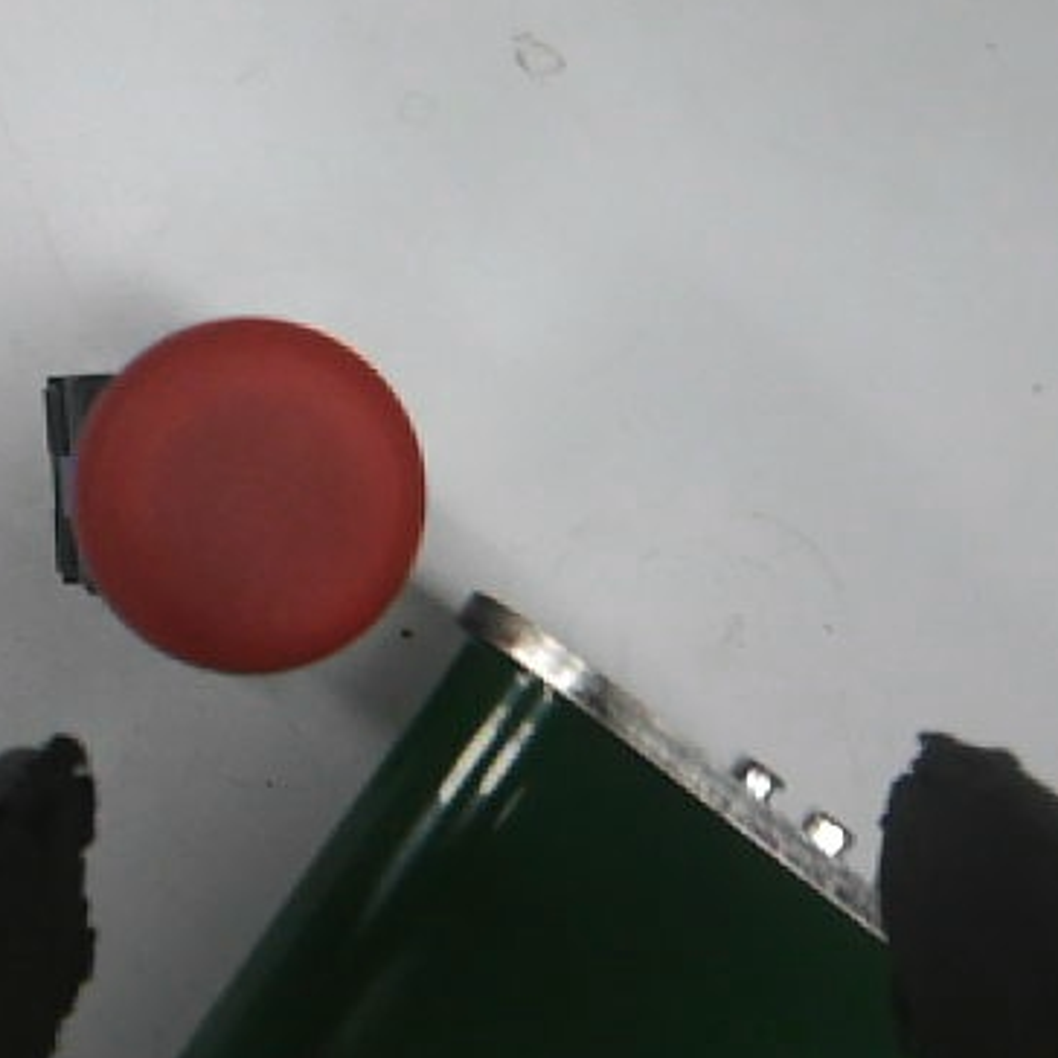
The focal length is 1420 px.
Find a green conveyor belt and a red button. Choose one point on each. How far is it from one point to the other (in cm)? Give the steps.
Green conveyor belt: at (527, 1044), depth ≈ 17.4 cm
Red button: at (251, 492), depth ≈ 15.5 cm
Difference across the image ≈ 7.3 cm
Depth difference = 17.4 - 15.5 = 1.9 cm
Distance = √(difference across the image² + depth difference²) = √(7.3² + 1.9²) = 7.5 cm
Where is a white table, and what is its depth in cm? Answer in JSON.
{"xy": [789, 231], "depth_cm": 25.9}
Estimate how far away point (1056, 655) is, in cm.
28.5
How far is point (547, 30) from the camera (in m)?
0.242
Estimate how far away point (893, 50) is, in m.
0.265
